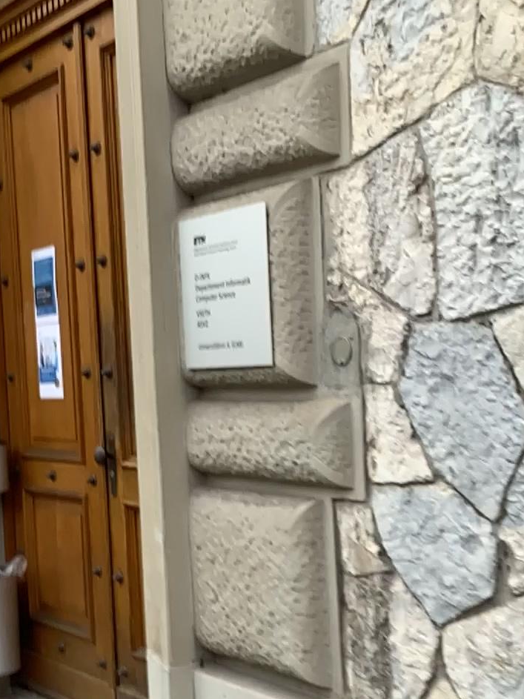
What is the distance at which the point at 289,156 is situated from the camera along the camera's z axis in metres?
2.91

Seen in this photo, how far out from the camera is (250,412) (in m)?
3.03

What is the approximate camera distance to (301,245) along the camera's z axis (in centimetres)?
289

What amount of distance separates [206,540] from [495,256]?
47.7 inches

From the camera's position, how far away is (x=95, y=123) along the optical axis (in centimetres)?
429

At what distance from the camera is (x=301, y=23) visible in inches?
113

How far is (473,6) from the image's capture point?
2.46 meters

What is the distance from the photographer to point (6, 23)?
4853 millimetres

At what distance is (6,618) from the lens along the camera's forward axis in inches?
190

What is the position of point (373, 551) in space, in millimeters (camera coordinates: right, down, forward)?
(259, 471, 2749)

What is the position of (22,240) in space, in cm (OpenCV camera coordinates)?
(-100, -46, 493)

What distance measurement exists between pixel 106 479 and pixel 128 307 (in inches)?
46.0

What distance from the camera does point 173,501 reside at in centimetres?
328

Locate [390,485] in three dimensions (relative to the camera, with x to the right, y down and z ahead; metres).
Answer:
(0.29, 0.31, 2.69)
